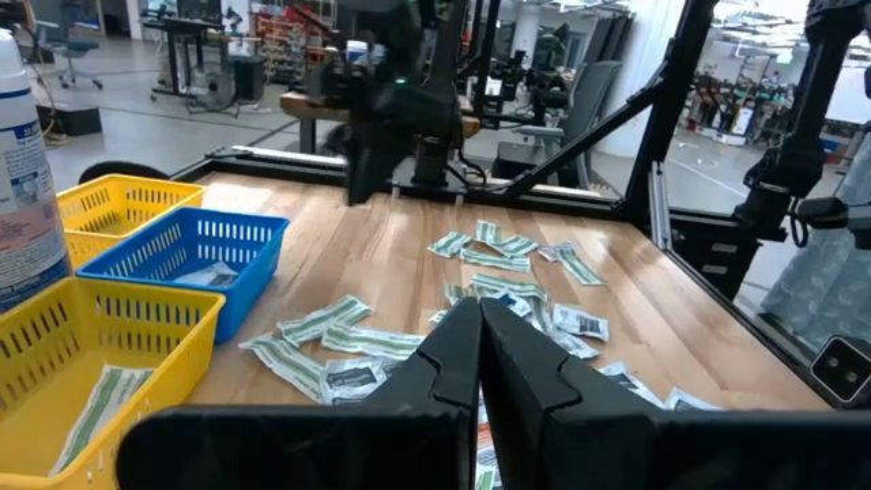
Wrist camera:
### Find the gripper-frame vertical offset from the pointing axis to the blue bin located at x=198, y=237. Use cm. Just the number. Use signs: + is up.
-8.7

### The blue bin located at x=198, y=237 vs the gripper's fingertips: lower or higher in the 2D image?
Higher.

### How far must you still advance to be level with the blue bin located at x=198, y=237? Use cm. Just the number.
33.1

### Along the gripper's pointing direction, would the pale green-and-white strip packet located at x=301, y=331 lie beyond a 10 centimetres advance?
Yes.

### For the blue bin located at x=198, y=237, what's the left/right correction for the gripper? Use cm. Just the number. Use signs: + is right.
-25.9

